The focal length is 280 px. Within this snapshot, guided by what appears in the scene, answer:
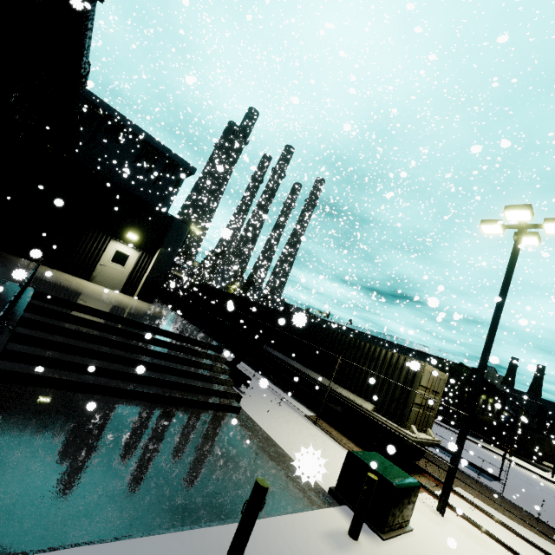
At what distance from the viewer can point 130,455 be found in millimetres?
5117

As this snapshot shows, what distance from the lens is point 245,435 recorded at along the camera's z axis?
26.2 ft

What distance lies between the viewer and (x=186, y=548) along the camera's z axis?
12.1 ft

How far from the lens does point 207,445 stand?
6602mm

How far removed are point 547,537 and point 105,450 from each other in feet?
50.0

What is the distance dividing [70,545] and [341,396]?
1104 centimetres

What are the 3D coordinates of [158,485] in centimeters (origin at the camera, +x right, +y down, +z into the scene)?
(-202, 351, 470)

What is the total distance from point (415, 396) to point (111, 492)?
33.6 feet

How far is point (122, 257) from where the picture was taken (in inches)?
582

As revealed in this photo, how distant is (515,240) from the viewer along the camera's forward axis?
9758mm

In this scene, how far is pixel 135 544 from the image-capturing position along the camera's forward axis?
347 cm

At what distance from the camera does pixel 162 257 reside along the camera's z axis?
51.6 ft

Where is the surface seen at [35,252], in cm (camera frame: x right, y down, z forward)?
(-408, -42, 469)

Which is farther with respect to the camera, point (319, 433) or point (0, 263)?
point (319, 433)

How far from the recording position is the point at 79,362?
272 inches

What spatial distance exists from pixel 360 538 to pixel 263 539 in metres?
2.35

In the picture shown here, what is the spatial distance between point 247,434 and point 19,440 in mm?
5286

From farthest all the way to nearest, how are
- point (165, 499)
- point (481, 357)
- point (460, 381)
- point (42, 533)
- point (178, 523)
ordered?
1. point (460, 381)
2. point (481, 357)
3. point (165, 499)
4. point (178, 523)
5. point (42, 533)

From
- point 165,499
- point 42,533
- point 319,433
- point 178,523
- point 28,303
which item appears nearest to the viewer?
point 42,533

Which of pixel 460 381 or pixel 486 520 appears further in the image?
pixel 460 381

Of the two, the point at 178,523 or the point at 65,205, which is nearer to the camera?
the point at 178,523

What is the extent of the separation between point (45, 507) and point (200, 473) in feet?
8.55

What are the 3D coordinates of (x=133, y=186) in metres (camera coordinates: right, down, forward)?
(-15.01, -9.51, 28.84)
